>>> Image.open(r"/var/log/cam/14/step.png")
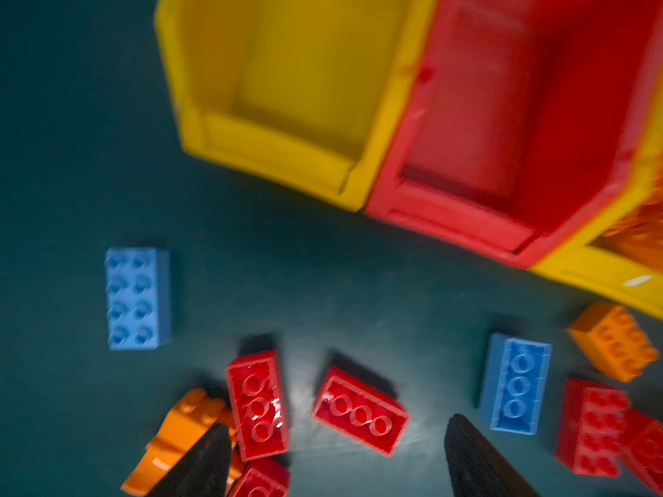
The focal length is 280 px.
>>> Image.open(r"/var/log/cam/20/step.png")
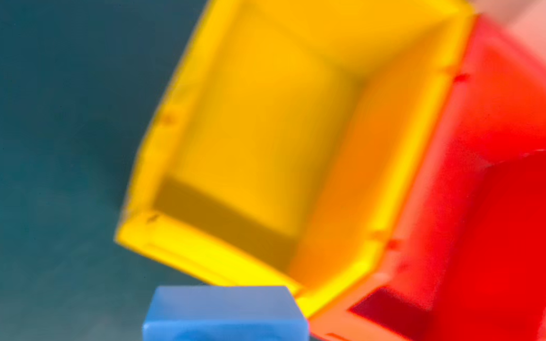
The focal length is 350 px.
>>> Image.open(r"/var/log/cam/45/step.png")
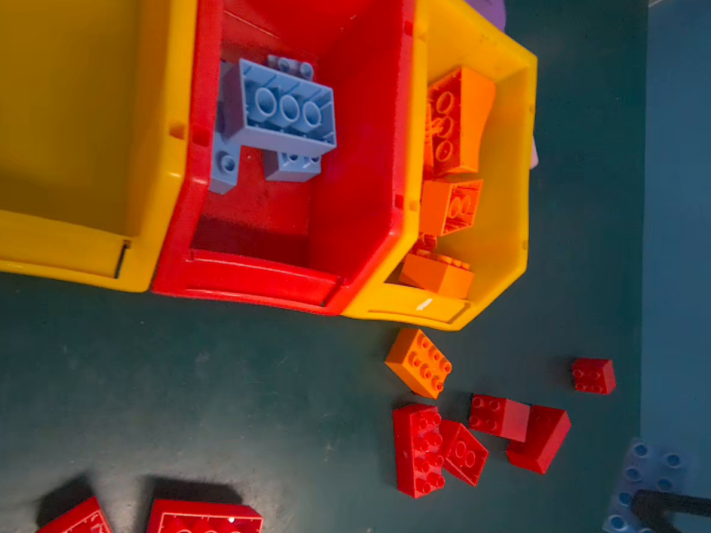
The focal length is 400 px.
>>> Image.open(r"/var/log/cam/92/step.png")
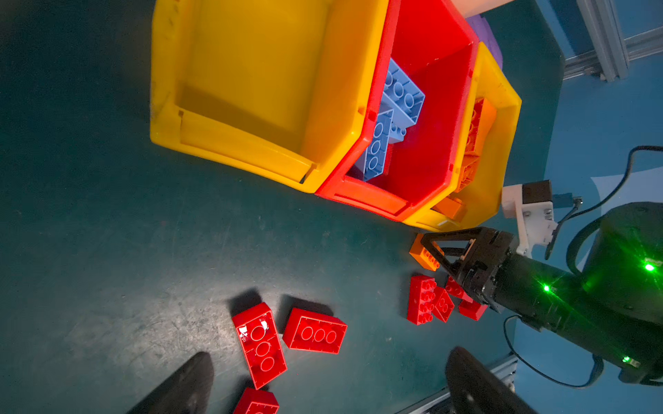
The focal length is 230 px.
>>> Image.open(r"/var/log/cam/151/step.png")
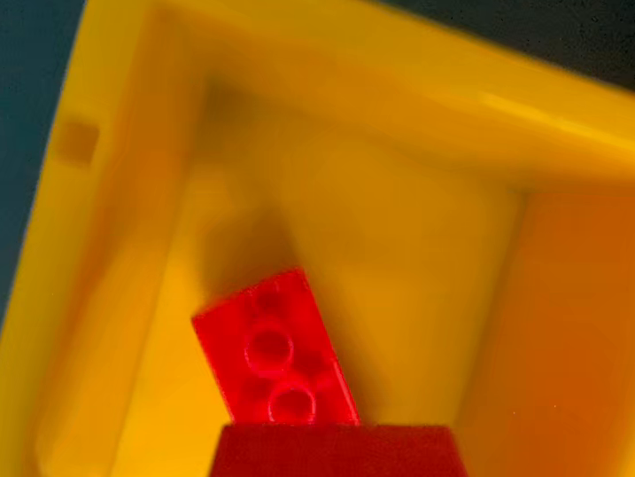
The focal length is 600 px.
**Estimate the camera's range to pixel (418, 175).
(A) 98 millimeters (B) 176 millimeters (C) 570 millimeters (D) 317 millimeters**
(B)

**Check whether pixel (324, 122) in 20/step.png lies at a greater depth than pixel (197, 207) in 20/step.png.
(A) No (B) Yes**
(B)

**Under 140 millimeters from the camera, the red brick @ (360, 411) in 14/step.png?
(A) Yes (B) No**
(B)

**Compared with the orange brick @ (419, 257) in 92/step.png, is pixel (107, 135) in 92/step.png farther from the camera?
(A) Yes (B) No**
(B)

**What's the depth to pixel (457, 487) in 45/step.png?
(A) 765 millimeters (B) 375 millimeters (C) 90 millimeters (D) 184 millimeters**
(B)

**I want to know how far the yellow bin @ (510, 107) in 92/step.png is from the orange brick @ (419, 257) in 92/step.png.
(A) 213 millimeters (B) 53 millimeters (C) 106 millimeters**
(A)

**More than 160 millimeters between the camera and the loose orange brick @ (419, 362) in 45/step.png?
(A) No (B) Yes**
(B)

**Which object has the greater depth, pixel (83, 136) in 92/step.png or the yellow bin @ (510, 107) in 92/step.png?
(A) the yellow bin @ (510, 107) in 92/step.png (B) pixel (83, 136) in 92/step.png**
(A)

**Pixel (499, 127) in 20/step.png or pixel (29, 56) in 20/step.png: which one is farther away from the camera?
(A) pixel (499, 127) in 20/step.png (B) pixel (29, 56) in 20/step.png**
(A)

